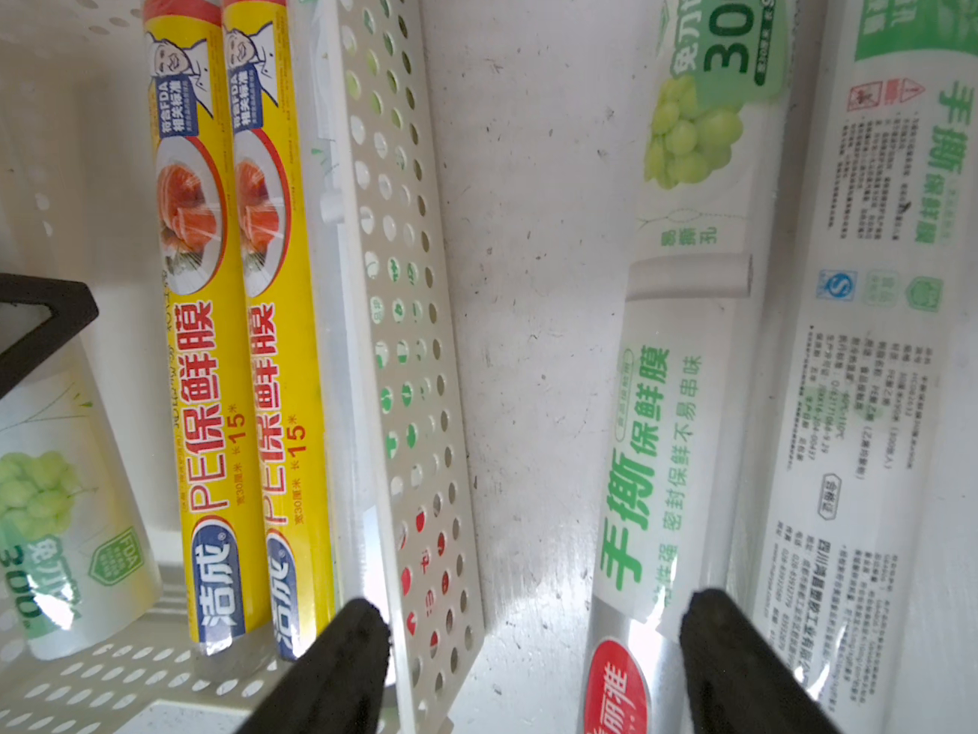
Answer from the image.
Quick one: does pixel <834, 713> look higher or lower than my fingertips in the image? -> Pixel <834, 713> is lower in the image.
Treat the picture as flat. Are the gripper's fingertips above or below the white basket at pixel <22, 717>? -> The gripper's fingertips appear above the white basket at pixel <22, 717> in the picture.
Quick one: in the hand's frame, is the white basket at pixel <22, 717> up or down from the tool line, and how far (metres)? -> It's 0.163 metres down in the gripper's frame.
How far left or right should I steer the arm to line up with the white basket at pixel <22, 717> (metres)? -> Maybe 0.234 metres left.
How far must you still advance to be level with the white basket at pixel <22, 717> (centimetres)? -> Approx. 7.4 centimetres.
